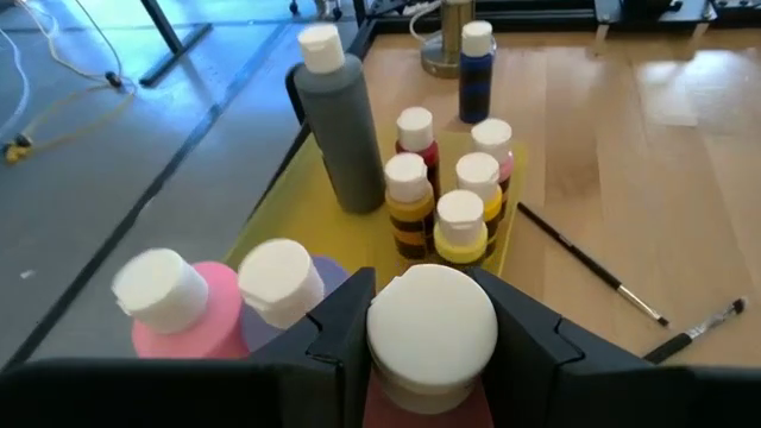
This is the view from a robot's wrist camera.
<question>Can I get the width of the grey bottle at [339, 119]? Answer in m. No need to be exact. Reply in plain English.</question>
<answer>About 0.05 m, judging by the image.</answer>
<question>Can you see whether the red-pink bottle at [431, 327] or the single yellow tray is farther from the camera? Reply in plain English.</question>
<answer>The single yellow tray is further away.</answer>
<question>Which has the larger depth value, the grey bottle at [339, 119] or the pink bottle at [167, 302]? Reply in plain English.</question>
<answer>That would be the grey bottle.</answer>
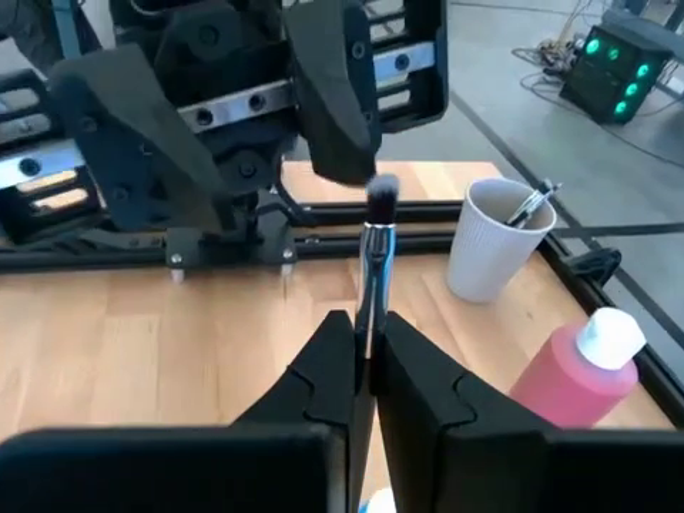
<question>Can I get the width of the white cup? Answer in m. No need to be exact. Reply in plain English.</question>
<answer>About 0.07 m, judging by the image.</answer>
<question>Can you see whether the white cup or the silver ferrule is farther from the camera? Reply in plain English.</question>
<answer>The white cup is further away.</answer>
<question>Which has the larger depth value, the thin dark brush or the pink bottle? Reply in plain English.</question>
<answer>That would be the pink bottle.</answer>
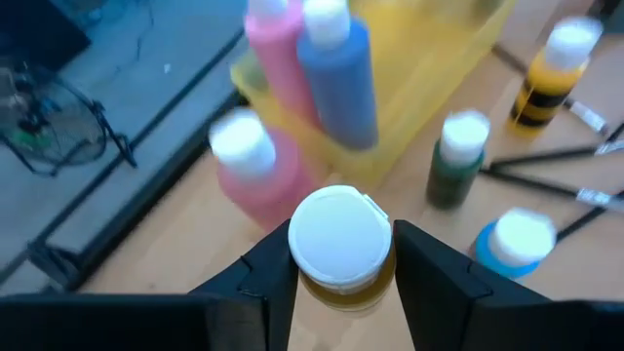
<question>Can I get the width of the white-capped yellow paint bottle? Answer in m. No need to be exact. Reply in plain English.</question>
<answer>About 0.03 m, judging by the image.</answer>
